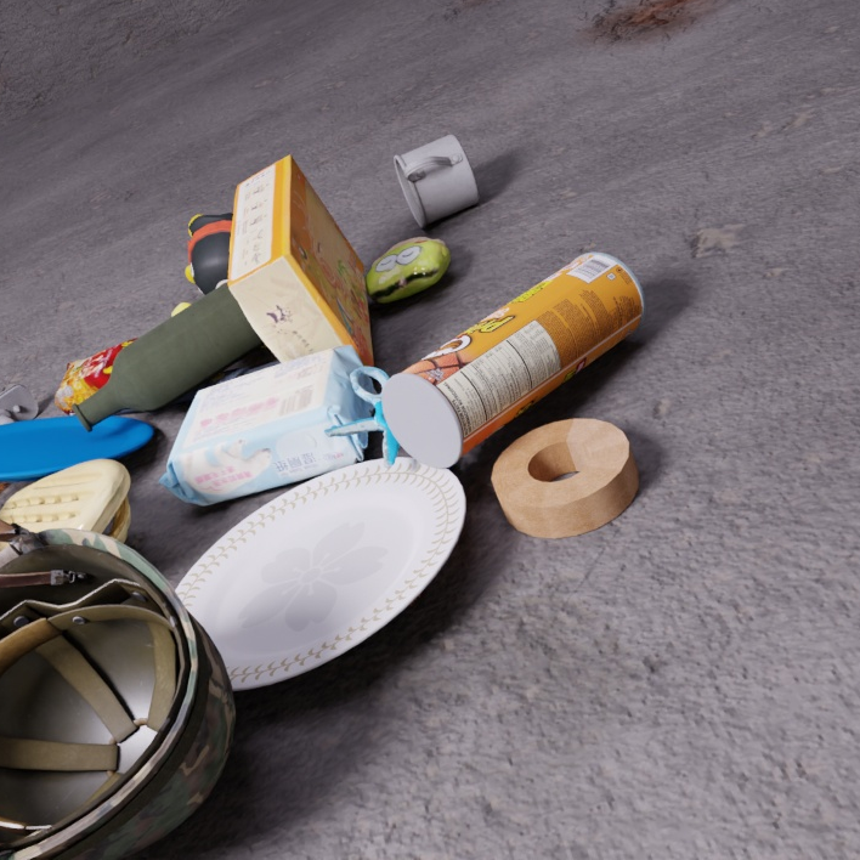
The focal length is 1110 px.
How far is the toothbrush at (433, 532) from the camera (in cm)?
80.3
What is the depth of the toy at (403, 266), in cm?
111.7
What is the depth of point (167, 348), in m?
1.045
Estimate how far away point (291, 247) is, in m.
0.984
